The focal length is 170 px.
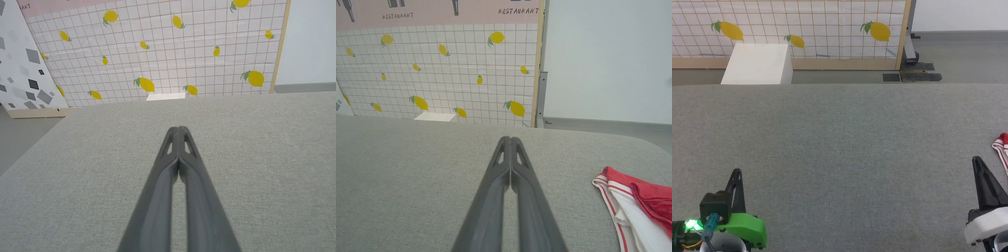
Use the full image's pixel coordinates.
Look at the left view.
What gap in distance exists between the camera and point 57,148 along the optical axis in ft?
1.22

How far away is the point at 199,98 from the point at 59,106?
3.769 ft

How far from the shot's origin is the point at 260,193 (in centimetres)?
21.7

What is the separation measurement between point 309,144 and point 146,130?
29.0 cm

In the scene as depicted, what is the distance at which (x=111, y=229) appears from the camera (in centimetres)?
21.6

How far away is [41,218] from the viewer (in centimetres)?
24.2

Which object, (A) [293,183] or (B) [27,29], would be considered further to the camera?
(B) [27,29]

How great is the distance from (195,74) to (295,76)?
0.67 meters

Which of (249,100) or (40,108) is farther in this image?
(40,108)

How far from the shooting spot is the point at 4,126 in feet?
4.34

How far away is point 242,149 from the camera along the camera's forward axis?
278 mm

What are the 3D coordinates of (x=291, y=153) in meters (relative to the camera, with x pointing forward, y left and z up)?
(0.257, -0.190, -0.042)

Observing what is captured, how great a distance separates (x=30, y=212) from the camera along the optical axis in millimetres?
252

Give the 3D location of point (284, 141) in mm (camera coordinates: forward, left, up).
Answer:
(278, -194, -26)

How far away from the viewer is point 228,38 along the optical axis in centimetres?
79.7

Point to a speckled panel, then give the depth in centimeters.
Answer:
(0, 52), 100.2 centimeters

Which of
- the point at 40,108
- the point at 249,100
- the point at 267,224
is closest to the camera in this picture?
the point at 267,224

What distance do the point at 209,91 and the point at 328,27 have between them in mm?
733
